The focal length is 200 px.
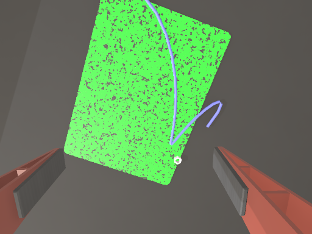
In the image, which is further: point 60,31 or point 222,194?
point 222,194

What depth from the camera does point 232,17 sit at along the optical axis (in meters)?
0.32

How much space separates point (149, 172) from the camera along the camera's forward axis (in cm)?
39.7

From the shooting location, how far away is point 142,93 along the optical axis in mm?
355

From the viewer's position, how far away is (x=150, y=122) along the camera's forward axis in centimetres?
36.9

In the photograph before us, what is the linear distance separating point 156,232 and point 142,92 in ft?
1.02

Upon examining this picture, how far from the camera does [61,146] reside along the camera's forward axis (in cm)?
38.8

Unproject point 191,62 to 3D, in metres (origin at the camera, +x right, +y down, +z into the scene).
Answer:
(0.061, -0.094, 0.340)

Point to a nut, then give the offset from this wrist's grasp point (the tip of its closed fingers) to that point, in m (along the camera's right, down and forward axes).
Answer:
[177, 158], offset (0.052, 0.053, 0.256)

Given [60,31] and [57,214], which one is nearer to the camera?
[60,31]

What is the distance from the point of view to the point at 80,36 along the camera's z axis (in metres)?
0.33

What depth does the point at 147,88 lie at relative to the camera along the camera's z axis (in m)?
0.35

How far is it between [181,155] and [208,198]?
0.377 ft

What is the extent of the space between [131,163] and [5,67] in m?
0.28

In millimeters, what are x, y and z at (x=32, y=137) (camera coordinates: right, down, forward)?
(-239, 39, 384)

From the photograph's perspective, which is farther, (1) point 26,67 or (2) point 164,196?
(2) point 164,196

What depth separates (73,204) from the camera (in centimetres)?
42.3

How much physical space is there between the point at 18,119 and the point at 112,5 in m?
0.27
